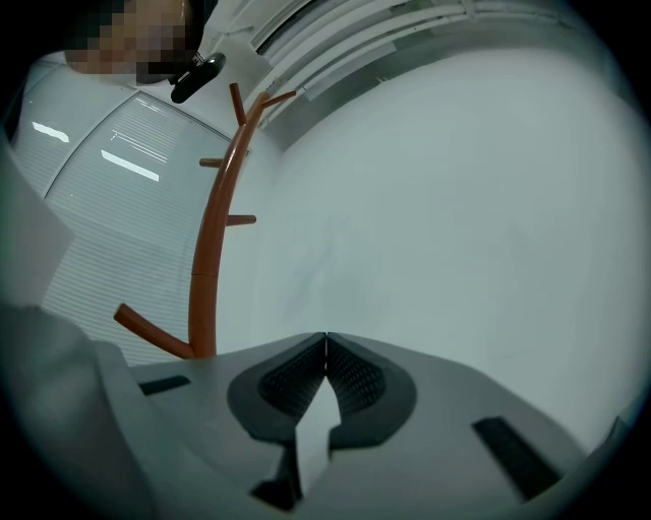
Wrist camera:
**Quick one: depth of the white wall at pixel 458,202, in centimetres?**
33.0 cm

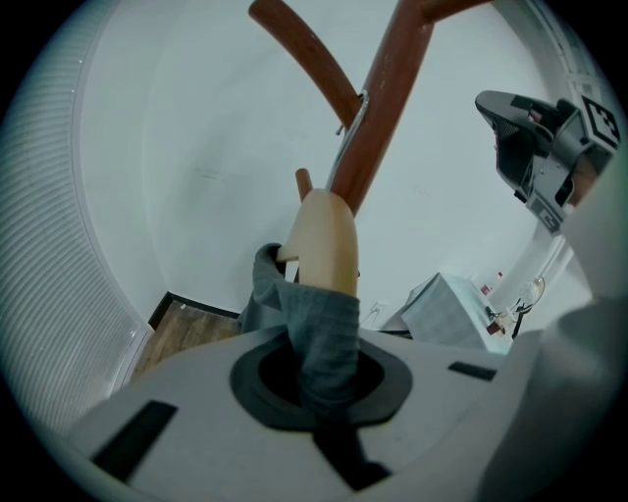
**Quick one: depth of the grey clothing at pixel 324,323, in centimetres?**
6.6 cm

